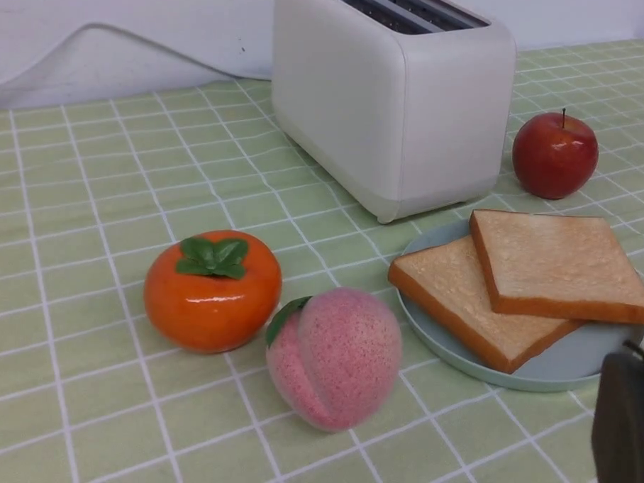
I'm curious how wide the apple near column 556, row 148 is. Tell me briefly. That'd be about 3.1 in.
